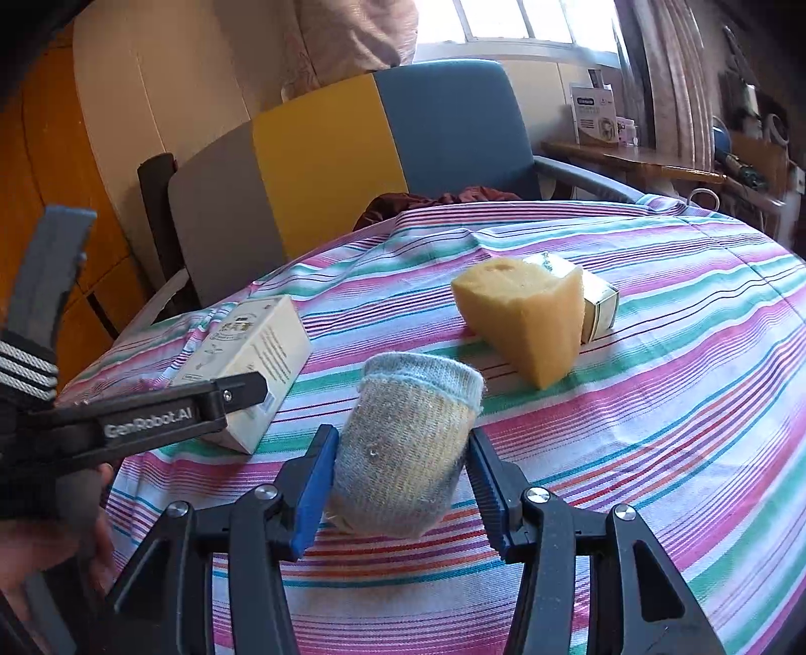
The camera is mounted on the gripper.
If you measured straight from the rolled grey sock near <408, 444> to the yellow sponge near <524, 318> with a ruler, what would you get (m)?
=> Somewhere around 0.080 m.
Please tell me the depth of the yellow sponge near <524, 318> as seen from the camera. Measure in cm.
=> The camera is 13.5 cm from the yellow sponge near <524, 318>.
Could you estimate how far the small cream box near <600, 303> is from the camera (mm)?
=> Roughly 152 mm.
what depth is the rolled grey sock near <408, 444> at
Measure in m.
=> Roughly 0.098 m from the viewpoint.
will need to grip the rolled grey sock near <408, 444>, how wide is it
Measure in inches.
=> My estimate is 1.8 in.
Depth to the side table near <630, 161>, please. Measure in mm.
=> 495 mm, roughly.
